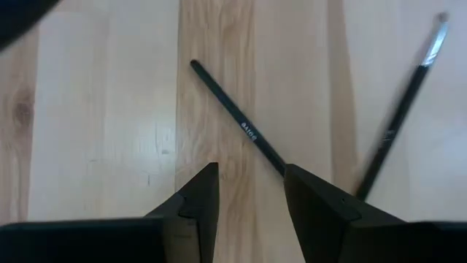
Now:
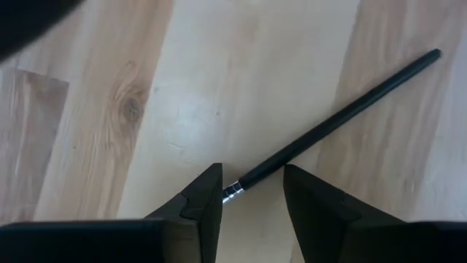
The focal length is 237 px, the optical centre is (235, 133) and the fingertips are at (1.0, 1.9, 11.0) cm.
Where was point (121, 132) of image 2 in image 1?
[17, 133]
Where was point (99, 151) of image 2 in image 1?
[2, 152]
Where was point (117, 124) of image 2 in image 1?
[13, 127]
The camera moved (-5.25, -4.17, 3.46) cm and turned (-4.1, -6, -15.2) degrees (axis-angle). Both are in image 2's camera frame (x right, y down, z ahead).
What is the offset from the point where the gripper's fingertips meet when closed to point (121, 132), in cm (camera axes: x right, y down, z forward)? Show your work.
Match in image 1: (17, 133)
Lens distortion: small
Without the rotation = (17, 133) rotated by (4.1, 6, 15.2) degrees = (66, 67)
Parallax in y = 67 - 132 = -65 px
Pixels from centre = 67 - 133 = -66 px
Depth = (focal length * move down - pixels from centre * move ahead) / parallax = (237 * (-4.17) - (-66) * 3.46) / (-65) = (-988.29 - (-228.36)) / (-65) = -759.93 / (-65) = 11.7 cm
Right of the camera = (x - centre x) * depth / focal length = (121 - 235) * 11.7 / 237 = -5.6 cm
Down from the camera = (y - centre y) * depth / focal length = (132 - 133) * 11.7 / 237 = 0.0 cm
From the fingertips = (right, down, depth) - fingertips = (-5.6, 0.0, 11.7) - (1.0, 1.9, 11.0) = (-6.6, -1.9, 0.7) cm
Would closing now pinch that exact spot? no
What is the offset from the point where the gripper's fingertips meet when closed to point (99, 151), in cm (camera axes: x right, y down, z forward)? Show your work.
Match in image 1: (2, 152)
Lens distortion: small
Without the rotation = (2, 152) rotated by (4.1, 6, 15.2) degrees = (50, 81)
Parallax in y = 81 - 151 = -70 px
Pixels from centre = 81 - 133 = -52 px
Depth = (focal length * move down - pixels from centre * move ahead) / parallax = (237 * (-4.17) - (-52) * 3.46) / (-70) = (-988.29 - (-179.92)) / (-70) = -808.37 / (-70) = 11.5 cm
Right of the camera = (x - centre x) * depth / focal length = (99 - 235) * 11.5 / 237 = -6.6 cm
Down from the camera = (y - centre y) * depth / focal length = (151 - 133) * 11.5 / 237 = 0.9 cm
From the fingertips = (right, down, depth) - fingertips = (-6.6, 0.9, 11.5) - (1.0, 1.9, 11.0) = (-7.6, -1.0, 0.5) cm
Would closing now pinch that exact spot? no
